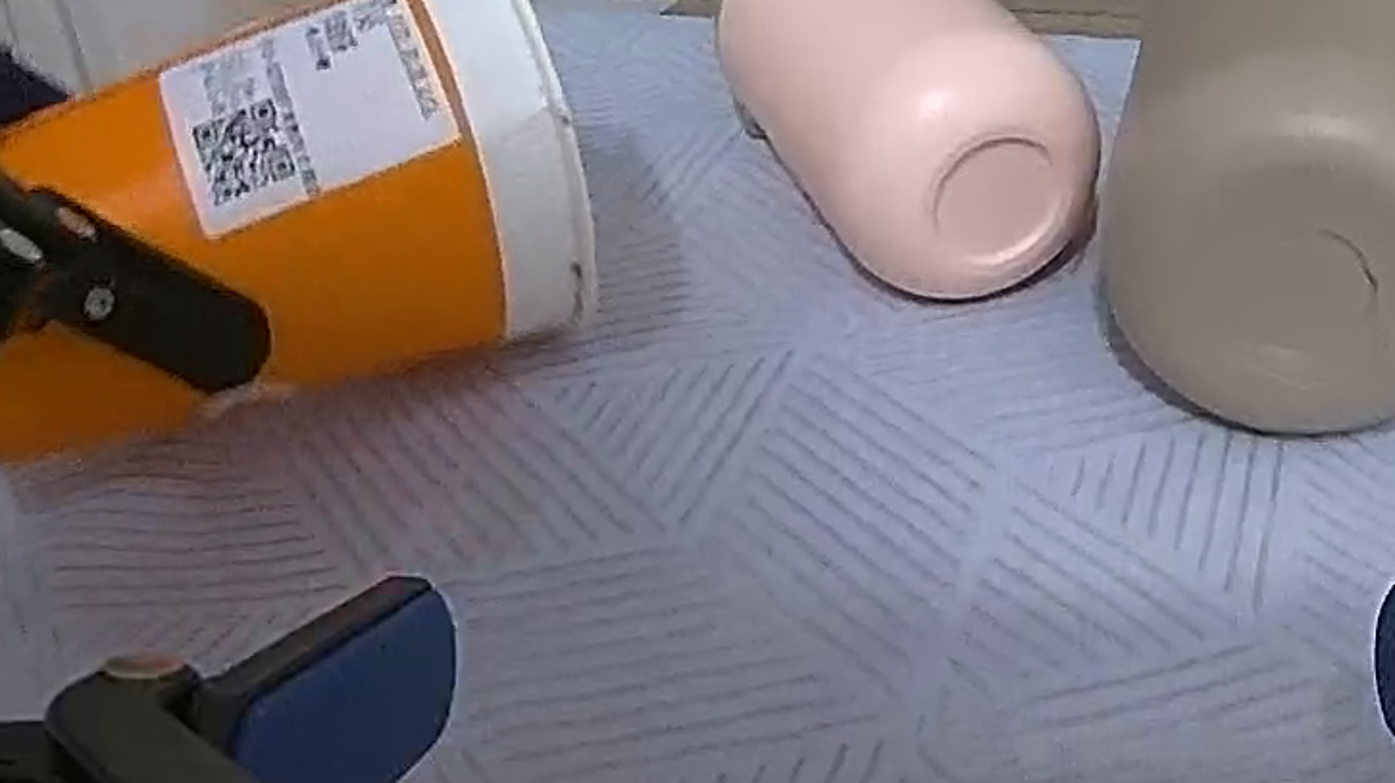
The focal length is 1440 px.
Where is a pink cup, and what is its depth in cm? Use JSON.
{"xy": [943, 143], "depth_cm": 27.6}
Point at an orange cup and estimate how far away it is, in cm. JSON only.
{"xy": [366, 160], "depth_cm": 22.6}
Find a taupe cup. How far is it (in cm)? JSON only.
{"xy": [1307, 247], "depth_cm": 23.2}
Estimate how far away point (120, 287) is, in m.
0.19
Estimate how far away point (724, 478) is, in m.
0.26
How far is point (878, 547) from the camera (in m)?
0.24
